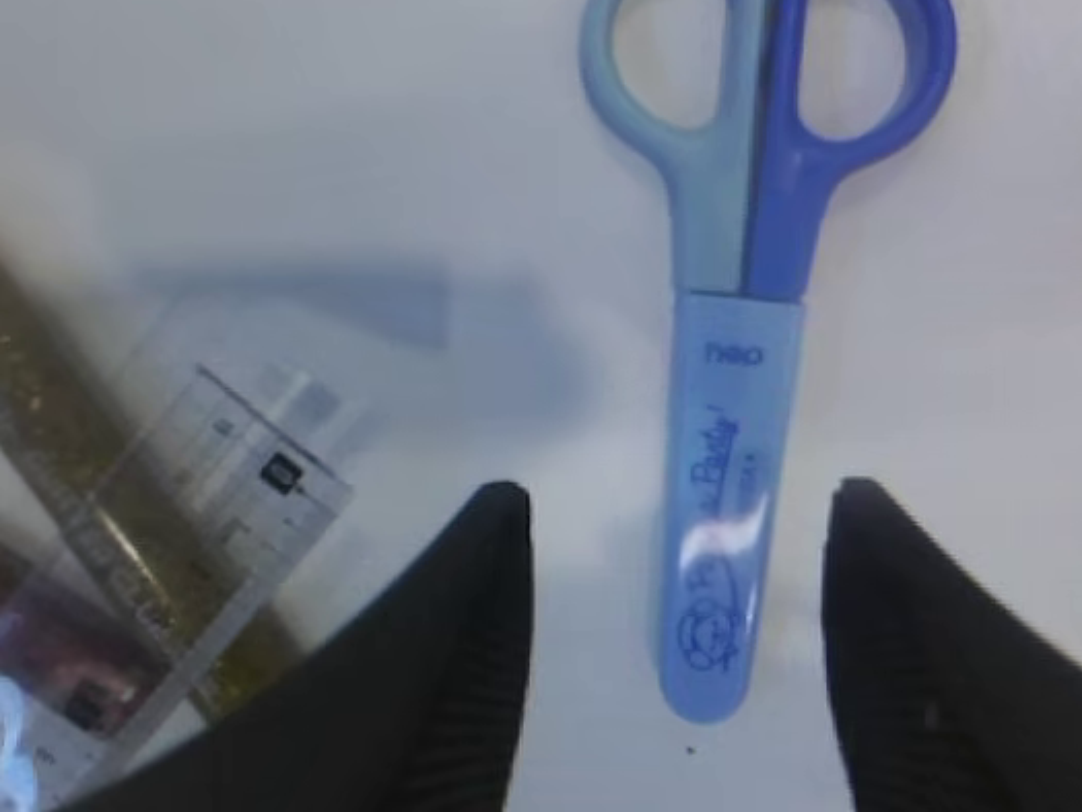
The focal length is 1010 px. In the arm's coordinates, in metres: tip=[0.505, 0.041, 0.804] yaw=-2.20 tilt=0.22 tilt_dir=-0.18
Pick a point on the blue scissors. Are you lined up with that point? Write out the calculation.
Blue scissors: pixel (742, 297)
Spot straight below the gripper: (701, 475)
Gap right in the image ≈ 0.005 m
Gap up in the image ≈ 0.027 m
Image right, in the arm's axes = (cos(yaw), sin(yaw)) = (cos(-2.20), sin(-2.20)) = (-0.589, -0.808)
Image up, in the arm's axes = (-sin(yaw), cos(yaw)) = (0.808, -0.589)
Move = gap right · image right + gap up · image up = 0.005 · (-0.589, -0.808) + 0.027 · (0.808, -0.589) = (0.019, -0.020) m
New position = tip + move = (0.505, 0.041) + (0.019, -0.020) = (0.524, 0.021) m
Distance to move = √(0.019² + (-0.020)²) = 0.028 m
Lined up (within 0.02 m)? 0.028 ≥ 0.02, so no
